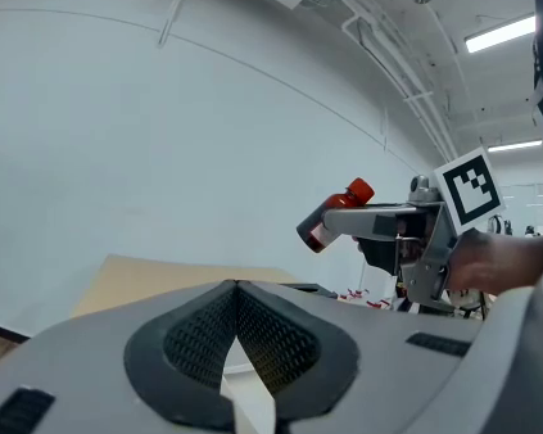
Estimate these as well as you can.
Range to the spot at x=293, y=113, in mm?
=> 1376 millimetres.
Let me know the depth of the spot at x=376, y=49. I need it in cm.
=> 136.0 centimetres.
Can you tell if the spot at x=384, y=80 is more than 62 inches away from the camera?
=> Yes.
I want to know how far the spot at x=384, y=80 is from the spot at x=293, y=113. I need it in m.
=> 2.209 metres.
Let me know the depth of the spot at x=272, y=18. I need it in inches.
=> 47.2 inches.
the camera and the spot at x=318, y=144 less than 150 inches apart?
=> Yes.
